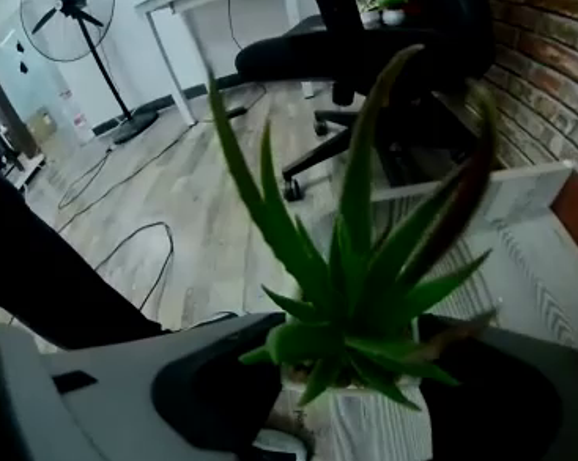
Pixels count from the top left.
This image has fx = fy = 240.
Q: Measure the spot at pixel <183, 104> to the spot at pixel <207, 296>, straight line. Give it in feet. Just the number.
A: 4.0
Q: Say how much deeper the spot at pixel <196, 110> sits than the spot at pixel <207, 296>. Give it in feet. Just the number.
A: 3.1
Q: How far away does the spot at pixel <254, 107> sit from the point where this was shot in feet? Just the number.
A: 4.6
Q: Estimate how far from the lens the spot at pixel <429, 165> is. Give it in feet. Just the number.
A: 2.3
